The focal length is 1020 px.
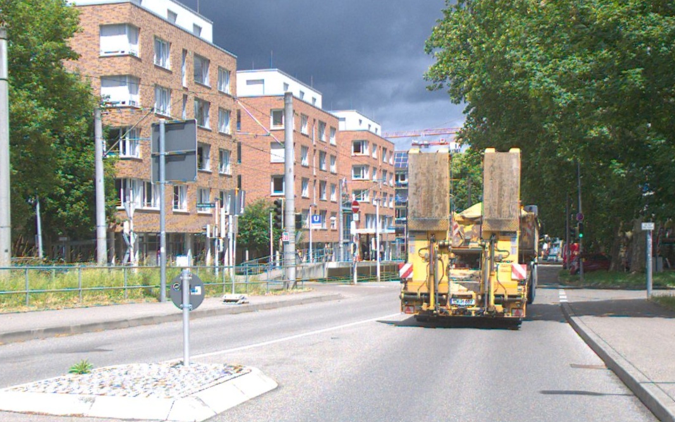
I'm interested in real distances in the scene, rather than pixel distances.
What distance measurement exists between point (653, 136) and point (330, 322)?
8417mm

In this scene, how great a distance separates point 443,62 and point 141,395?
4317cm

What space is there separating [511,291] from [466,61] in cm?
3195

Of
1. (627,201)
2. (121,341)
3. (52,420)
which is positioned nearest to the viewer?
(52,420)

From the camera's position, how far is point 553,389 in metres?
11.9

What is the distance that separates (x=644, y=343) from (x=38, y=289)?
14.1m

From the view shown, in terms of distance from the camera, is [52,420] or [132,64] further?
[132,64]

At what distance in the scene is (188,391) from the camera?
32.0ft

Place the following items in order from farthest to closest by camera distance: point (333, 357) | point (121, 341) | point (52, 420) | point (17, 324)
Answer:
point (17, 324)
point (121, 341)
point (333, 357)
point (52, 420)

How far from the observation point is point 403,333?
1959cm

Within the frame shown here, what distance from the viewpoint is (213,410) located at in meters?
9.25

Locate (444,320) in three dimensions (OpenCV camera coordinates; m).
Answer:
(2.45, 2.39, 23.41)

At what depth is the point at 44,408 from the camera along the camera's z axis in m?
9.27

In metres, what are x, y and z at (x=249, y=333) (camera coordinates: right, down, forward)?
(-1.66, 2.19, 19.09)

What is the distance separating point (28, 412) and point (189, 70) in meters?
58.7

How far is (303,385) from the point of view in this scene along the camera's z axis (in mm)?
11633

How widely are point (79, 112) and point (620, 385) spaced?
1393 inches

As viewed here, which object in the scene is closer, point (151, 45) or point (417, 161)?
point (417, 161)

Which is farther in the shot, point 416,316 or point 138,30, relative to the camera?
point 138,30

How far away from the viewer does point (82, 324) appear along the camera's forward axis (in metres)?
18.7

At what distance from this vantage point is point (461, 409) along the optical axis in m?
10.1

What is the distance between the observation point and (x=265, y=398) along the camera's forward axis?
10586 mm

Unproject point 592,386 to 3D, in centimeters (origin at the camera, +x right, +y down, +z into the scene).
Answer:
(299, 197, 1200)
